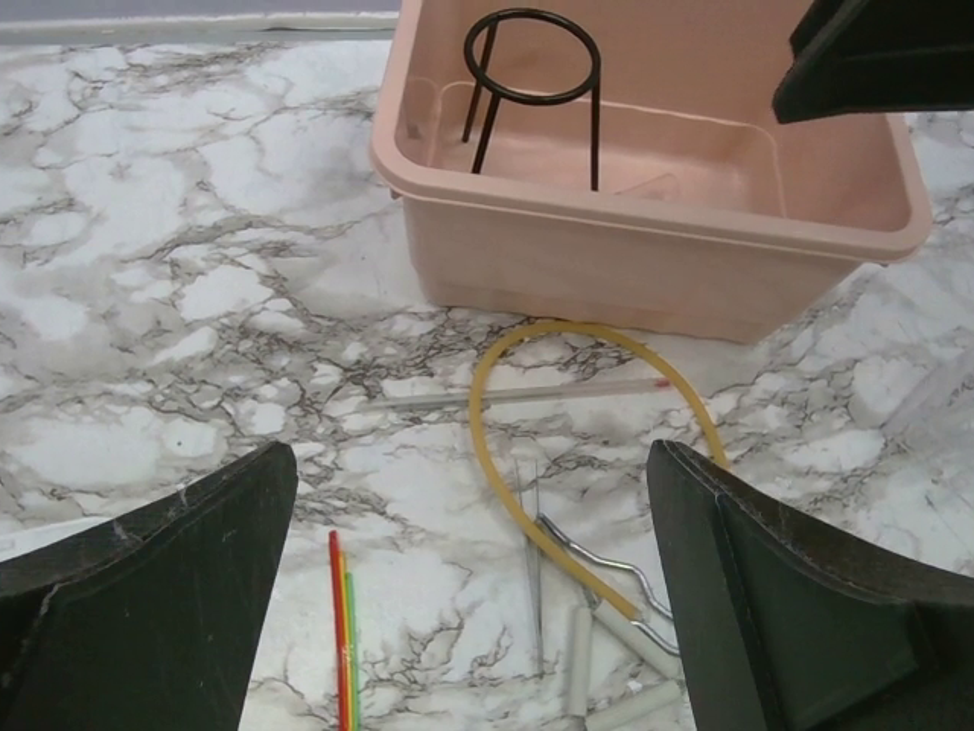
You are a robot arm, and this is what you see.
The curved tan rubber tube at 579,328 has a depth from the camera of 0.455 m.
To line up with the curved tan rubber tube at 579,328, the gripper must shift right.
